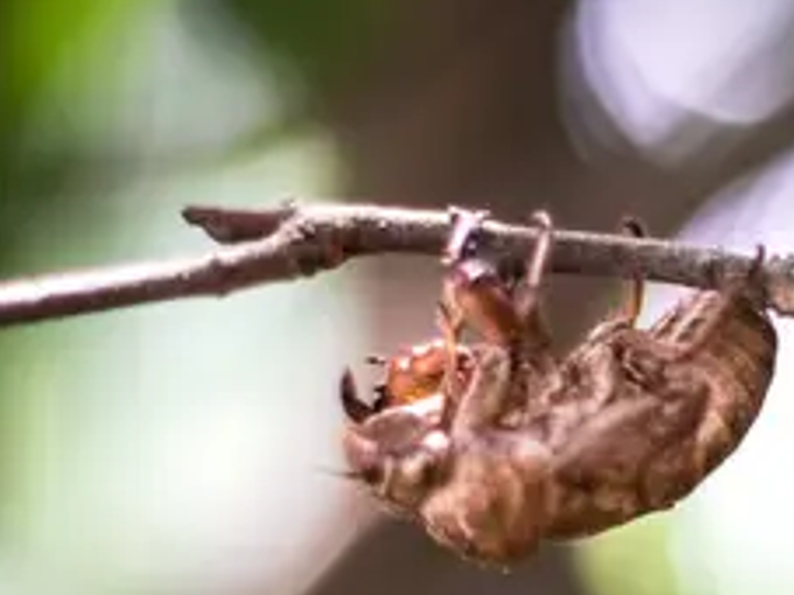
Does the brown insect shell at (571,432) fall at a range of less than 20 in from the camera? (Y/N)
Y
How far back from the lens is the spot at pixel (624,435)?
8.3 in
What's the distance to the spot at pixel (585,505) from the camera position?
8.4 in
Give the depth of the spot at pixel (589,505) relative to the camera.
8.4 in
